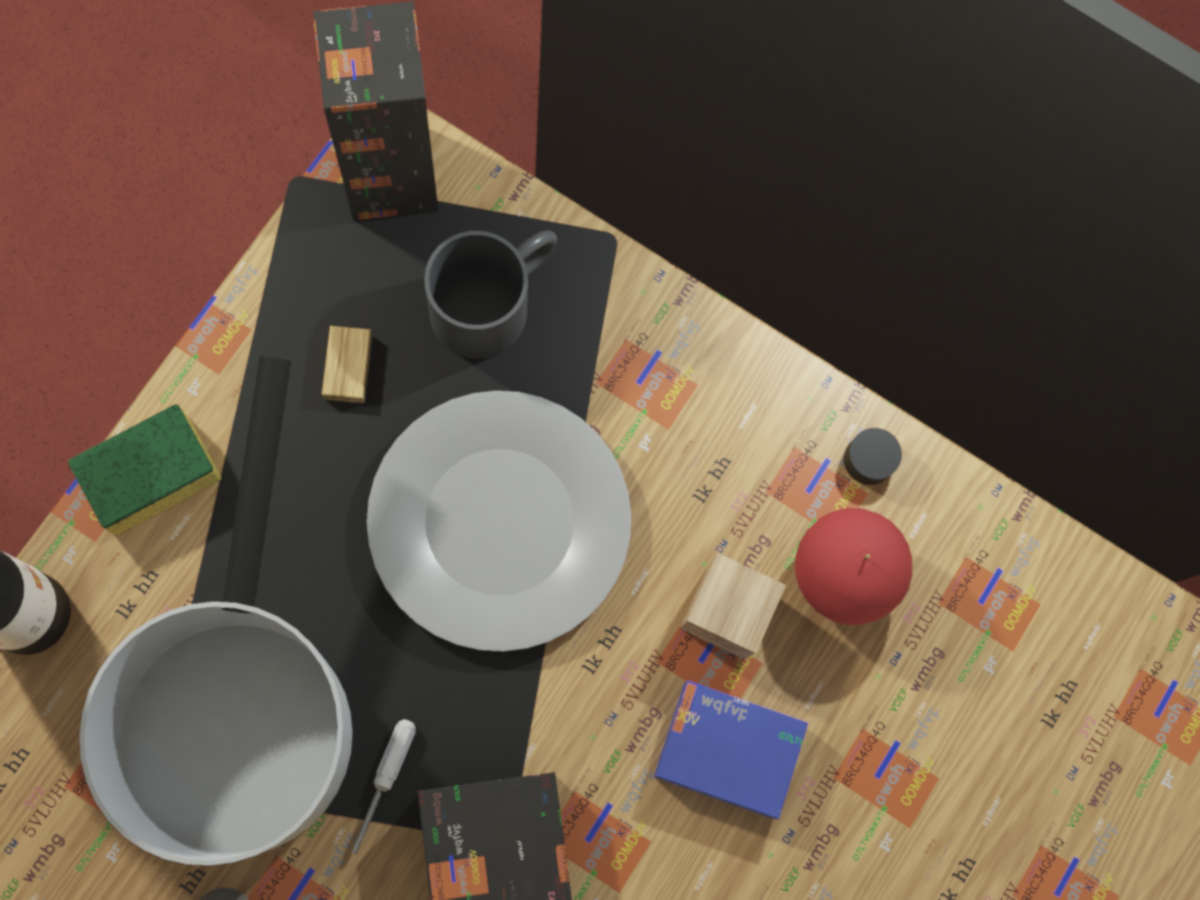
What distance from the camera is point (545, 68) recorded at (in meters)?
1.752

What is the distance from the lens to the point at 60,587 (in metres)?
1.162

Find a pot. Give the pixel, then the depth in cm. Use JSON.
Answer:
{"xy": [220, 702], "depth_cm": 115.8}

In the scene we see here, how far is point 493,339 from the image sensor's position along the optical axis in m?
1.185

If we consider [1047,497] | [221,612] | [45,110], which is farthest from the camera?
[45,110]

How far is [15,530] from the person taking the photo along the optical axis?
82.16 inches

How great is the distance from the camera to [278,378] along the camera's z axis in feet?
3.578

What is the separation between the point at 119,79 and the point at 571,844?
1476mm

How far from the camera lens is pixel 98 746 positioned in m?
1.090

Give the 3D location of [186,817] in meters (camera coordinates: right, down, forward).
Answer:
(-0.290, 0.258, 1.139)

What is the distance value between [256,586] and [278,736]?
0.128m

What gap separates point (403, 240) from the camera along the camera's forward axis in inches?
48.97

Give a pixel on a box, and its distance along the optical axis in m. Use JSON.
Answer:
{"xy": [377, 108], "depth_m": 1.057}

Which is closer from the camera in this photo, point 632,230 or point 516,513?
point 516,513

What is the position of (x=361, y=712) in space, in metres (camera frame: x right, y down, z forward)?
(-0.171, 0.188, 1.166)

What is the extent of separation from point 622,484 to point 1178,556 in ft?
3.223

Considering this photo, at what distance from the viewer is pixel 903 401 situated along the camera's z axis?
199.6 cm

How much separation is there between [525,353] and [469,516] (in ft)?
0.435

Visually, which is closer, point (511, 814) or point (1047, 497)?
point (511, 814)
